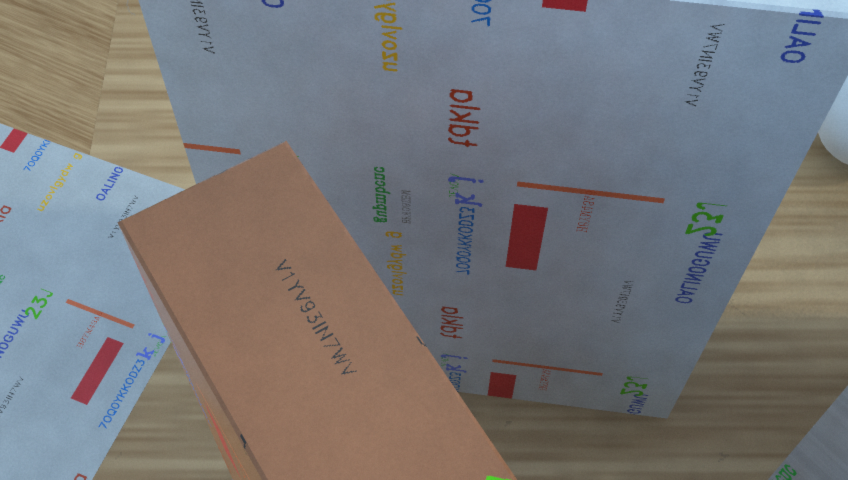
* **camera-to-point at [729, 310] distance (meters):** 0.424
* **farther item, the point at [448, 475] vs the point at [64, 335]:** point at [64, 335]
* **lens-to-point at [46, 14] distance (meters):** 0.497
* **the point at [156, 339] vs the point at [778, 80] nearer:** point at [778, 80]
